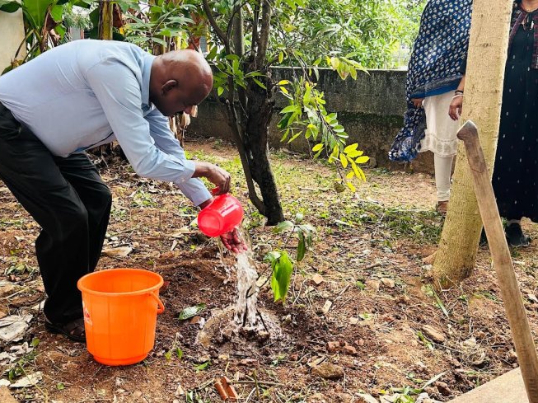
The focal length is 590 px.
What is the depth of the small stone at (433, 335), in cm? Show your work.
Edges: (421, 326), (445, 342)
Physical size: about 12.8 cm
Size in pixels = sqrt((445 - 421)^2 + (342 - 326)^2) = 29 px
Distance = focal length * physical size / size in pixels = 590 * 12.8 / 29 = 260.4 cm
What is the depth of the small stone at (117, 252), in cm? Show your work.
Edges: (102, 254), (132, 249)
Physical size: about 18.7 cm
Size in pixels = sqrt((132 - 102)^2 + (254 - 249)^2) = 30 px
Distance = focal length * physical size / size in pixels = 590 * 18.7 / 30 = 367.8 cm
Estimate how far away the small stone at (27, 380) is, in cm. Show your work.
Edges: (9, 386), (42, 375)
Physical size: about 13.2 cm
Size in pixels = sqrt((42 - 9)^2 + (386 - 375)^2) = 35 px
Distance = focal length * physical size / size in pixels = 590 * 13.2 / 35 = 222.5 cm
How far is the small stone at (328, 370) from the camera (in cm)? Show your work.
Edges: (315, 366), (344, 376)
Physical size: about 12.1 cm
Size in pixels = sqrt((344 - 315)^2 + (376 - 366)^2) = 31 px
Distance = focal length * physical size / size in pixels = 590 * 12.1 / 31 = 230.3 cm
